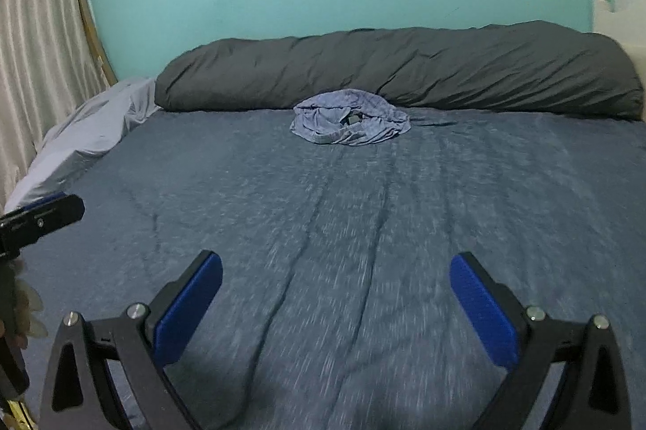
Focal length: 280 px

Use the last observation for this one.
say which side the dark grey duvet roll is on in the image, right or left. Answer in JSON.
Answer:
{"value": "right"}
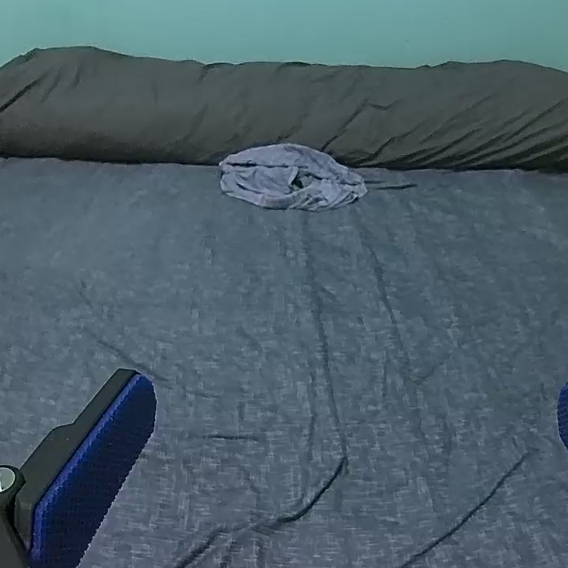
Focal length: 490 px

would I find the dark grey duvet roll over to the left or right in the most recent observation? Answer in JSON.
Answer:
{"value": "left"}
